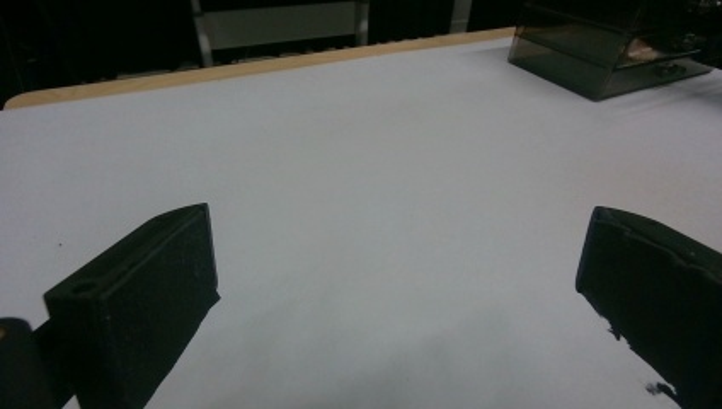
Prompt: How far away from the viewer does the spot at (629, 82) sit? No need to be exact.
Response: roughly 40 cm

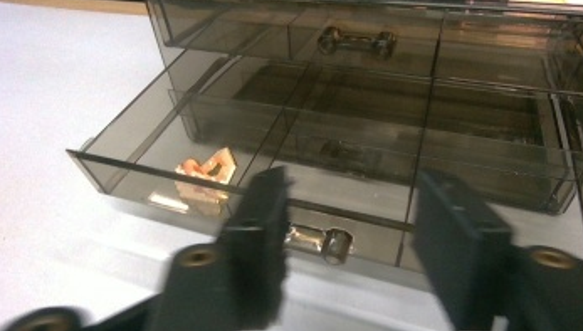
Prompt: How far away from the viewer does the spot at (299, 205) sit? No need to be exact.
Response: roughly 14 cm

